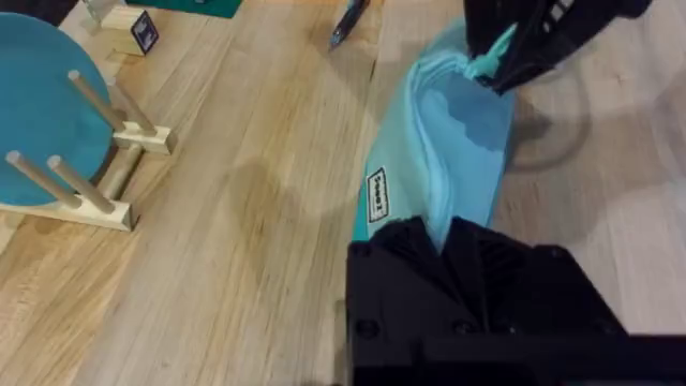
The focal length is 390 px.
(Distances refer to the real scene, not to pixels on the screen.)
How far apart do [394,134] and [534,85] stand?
0.199 m

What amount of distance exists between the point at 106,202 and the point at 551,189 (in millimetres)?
309

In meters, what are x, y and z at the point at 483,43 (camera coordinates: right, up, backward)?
(0.073, 0.078, -0.199)

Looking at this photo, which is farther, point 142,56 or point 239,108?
point 142,56

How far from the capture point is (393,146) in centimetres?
20.5

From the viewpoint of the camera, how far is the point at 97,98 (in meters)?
0.271

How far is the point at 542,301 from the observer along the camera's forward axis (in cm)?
12.6

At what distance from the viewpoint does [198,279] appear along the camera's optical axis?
256 millimetres

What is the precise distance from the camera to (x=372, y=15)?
15.06 inches

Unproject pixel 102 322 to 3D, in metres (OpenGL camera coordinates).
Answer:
(-0.149, -0.078, -0.244)

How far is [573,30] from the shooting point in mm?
161

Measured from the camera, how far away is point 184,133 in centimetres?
31.6

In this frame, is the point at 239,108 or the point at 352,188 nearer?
the point at 352,188

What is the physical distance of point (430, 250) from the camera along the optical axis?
0.506 ft

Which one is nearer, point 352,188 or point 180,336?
point 180,336

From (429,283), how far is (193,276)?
179mm
